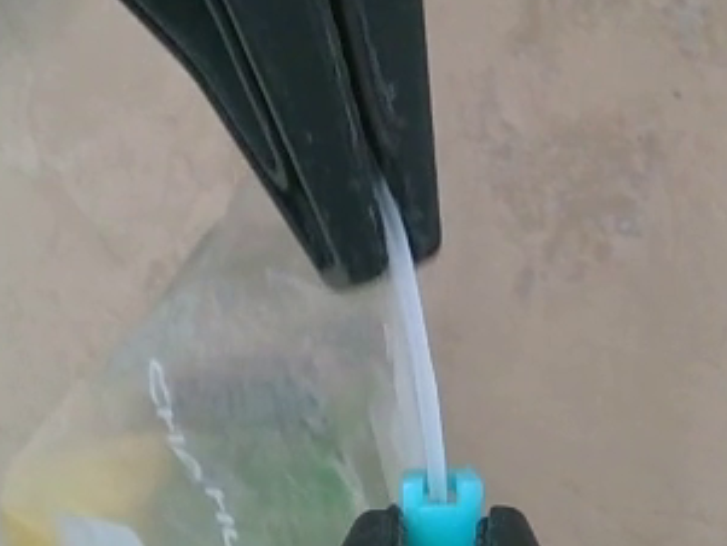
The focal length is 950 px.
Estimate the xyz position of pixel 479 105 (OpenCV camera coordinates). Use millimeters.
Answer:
(63, -91, 509)

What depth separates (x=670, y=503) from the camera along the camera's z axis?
0.458 meters

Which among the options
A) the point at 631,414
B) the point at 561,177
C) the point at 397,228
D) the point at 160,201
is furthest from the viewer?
the point at 561,177

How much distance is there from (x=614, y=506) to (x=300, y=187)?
0.390m

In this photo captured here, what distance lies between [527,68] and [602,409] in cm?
19.5

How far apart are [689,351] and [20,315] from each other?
327mm

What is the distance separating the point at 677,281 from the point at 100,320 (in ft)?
0.980

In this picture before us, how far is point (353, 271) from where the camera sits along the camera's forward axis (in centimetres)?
9.9

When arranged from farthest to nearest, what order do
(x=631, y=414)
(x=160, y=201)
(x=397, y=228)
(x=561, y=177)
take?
(x=561, y=177) → (x=631, y=414) → (x=160, y=201) → (x=397, y=228)

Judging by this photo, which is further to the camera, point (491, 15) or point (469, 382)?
point (491, 15)

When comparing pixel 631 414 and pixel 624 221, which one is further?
pixel 624 221

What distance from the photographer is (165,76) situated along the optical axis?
1.499ft

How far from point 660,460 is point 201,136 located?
0.895 ft

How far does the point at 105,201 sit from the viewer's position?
426mm

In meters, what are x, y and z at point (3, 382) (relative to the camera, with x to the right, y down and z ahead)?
(-0.142, 0.043, 0.387)

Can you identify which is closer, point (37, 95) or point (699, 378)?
point (37, 95)

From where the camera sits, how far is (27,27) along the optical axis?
444 millimetres

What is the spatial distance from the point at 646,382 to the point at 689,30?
9.46 inches

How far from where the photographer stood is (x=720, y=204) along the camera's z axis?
53.7cm

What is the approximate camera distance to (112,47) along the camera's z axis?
0.454m

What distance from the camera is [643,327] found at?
491 millimetres

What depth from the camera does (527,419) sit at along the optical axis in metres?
0.451

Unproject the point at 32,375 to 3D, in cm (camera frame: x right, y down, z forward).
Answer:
(-13.2, 4.1, 39.1)
